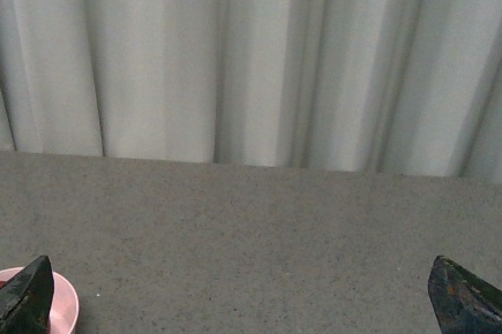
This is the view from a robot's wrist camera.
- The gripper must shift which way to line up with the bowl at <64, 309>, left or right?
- left
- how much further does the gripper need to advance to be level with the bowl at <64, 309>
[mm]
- around 227mm
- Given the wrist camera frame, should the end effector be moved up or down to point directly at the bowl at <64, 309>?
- down
